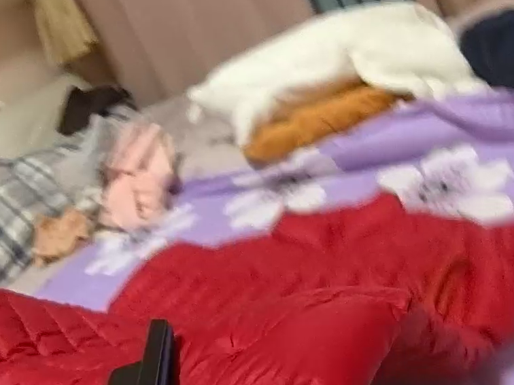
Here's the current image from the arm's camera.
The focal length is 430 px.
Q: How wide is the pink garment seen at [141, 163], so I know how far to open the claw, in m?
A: 0.148
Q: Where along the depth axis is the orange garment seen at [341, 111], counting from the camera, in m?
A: 0.628
